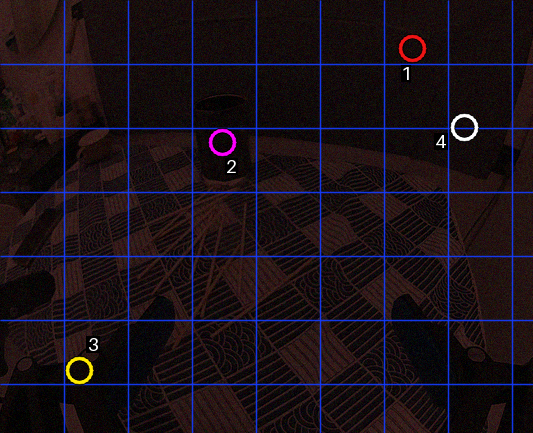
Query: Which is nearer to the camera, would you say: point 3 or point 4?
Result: point 3
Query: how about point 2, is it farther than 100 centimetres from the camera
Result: no
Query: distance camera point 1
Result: around 41.8 centimetres
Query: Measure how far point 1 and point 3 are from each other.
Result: around 64.6 centimetres
